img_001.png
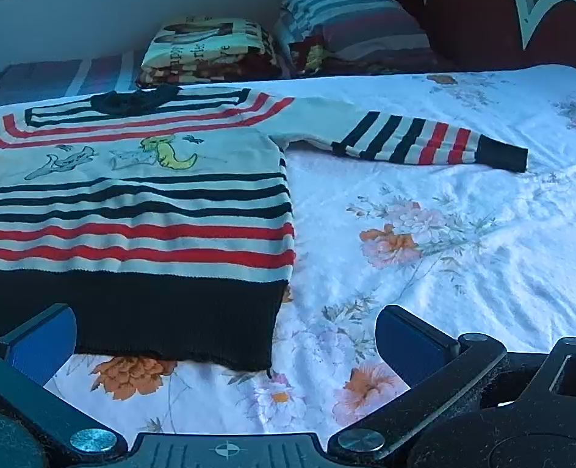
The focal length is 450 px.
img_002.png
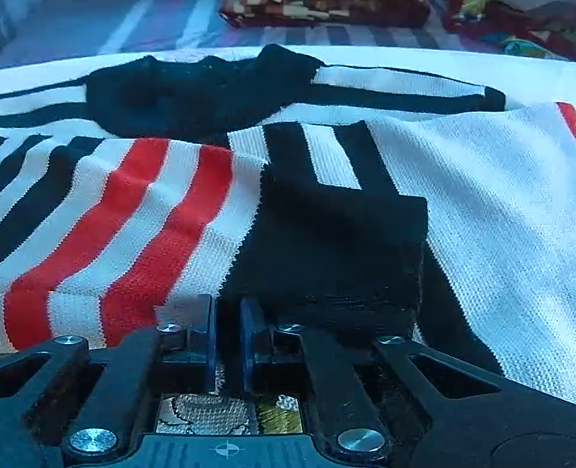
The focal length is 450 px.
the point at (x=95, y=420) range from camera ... 6.0 centimeters
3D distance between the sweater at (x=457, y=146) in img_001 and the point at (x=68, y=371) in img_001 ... 55.3 centimeters
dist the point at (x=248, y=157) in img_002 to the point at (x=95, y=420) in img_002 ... 16.6 centimeters
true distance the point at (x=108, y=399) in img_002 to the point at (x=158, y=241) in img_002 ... 11.8 centimeters
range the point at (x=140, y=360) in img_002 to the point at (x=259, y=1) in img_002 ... 107.3 centimeters
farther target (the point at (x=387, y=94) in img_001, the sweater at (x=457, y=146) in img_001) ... The point at (x=387, y=94) in img_001
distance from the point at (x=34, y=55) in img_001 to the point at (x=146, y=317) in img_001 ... 205.7 centimeters
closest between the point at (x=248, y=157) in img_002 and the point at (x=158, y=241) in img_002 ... The point at (x=158, y=241) in img_002
